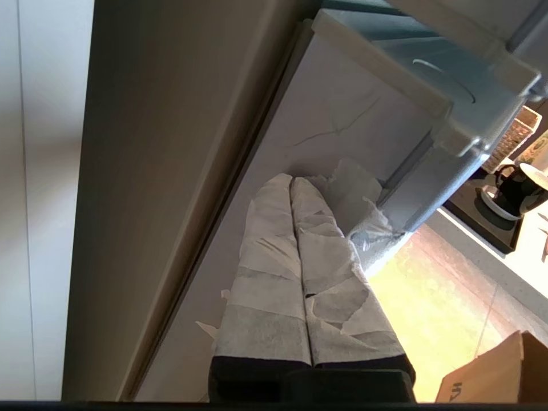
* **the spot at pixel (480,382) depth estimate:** 127.7 centimeters
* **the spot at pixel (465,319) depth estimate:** 179.4 centimeters
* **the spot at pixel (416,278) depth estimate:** 187.0 centimeters
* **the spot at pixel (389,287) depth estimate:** 176.4 centimeters
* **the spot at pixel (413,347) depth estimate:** 157.9 centimeters
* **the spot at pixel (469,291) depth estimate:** 193.8 centimeters
